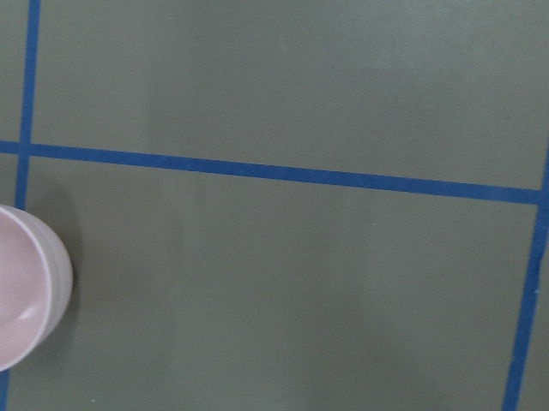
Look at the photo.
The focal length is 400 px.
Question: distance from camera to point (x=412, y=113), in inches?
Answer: It's roughly 10.9 inches from the lens.

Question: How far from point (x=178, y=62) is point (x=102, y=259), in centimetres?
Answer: approx 16.3 centimetres

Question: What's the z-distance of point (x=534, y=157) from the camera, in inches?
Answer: 10.5 inches from the camera.

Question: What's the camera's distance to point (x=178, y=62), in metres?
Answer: 0.296 metres.

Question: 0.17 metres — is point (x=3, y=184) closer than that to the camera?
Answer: no

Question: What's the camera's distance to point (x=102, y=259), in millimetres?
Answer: Maybe 311 millimetres.

